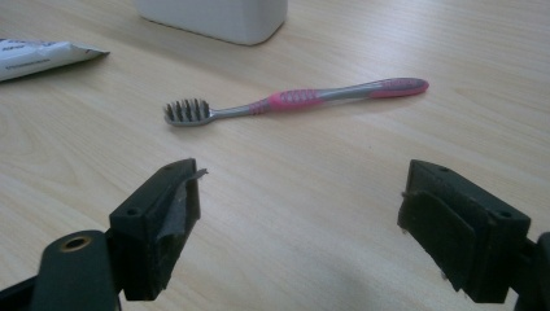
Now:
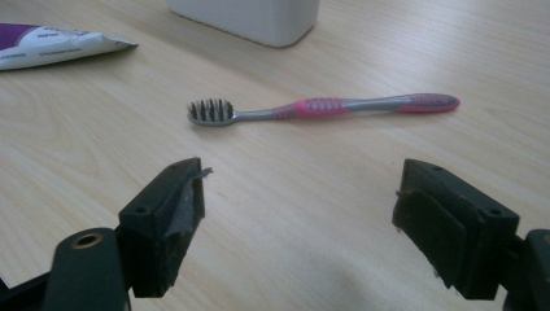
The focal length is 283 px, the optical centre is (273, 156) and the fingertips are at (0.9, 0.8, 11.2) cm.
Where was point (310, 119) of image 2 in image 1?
[287, 112]
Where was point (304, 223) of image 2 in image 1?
[287, 211]
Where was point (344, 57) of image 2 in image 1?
[316, 50]
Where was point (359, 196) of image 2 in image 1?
[340, 181]
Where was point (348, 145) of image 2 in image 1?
[325, 133]
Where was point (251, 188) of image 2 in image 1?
[232, 183]
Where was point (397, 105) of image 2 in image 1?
[369, 92]
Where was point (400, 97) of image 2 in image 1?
[371, 84]
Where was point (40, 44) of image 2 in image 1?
[6, 57]
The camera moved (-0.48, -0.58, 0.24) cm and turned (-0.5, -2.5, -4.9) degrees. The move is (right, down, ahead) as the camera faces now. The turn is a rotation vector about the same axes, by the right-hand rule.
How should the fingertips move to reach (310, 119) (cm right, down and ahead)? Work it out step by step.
In image 1: (287, 112)
Lens distortion: small
Corrected for the turn = (287, 112) rotated by (0.5, 2.5, 4.9) degrees = (303, 111)
Shift in y = 111 - 119 = -8 px, too small to triangulate
Estimated depth ≈ 18.8 cm
Right of the camera = (x - centre x) × depth / focal length = (310 - 273) × 18.8 / 283 = 2.5 cm
Down from the camera = (y - centre y) × depth / focal length = (119 - 156) × 18.8 / 283 = -2.5 cm
Offset = (right, down, depth) - fingertips = (2.5, -2.5, 18.8) - (0.9, 0.8, 11.2) = (1.6, -3.3, 7.6) cm
Between the fingers? no
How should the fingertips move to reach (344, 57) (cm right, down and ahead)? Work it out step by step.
In image 1: (316, 50)
Lens distortion: small
Corrected for the turn = (316, 50) rotated by (0.5, 2.5, 4.9) degrees = (338, 51)
Shift in x = 338 - 344 = -6 px, too small to triangulate
Estimated depth ≈ 22.8 cm
Right of the camera = (x - centre x) × depth / focal length = (344 - 273) × 22.8 / 283 = 5.7 cm
Down from the camera = (y - centre y) × depth / focal length = (57 - 156) × 22.8 / 283 = -8.0 cm
Offset = (right, down, depth) - fingertips = (5.7, -8.0, 22.8) - (0.9, 0.8, 11.2) = (4.8, -8.8, 11.6) cm
Between the fingers? no
